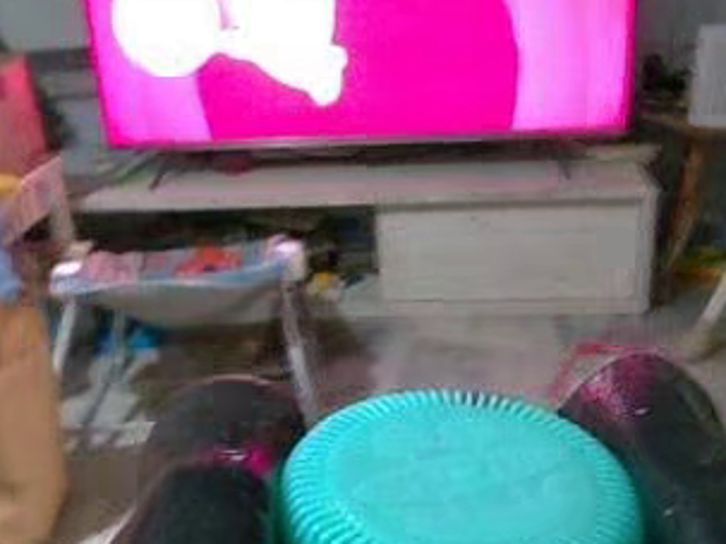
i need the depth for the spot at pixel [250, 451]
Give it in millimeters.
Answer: 79 mm from the camera.
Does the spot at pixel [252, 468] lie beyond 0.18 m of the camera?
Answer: Nope.
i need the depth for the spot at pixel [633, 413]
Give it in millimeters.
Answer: 85 mm from the camera.
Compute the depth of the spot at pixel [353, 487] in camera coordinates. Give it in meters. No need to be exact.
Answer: I'd say 0.08 m.
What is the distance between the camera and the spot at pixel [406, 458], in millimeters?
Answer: It's roughly 79 mm from the lens.
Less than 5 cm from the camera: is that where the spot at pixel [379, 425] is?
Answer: Nope.
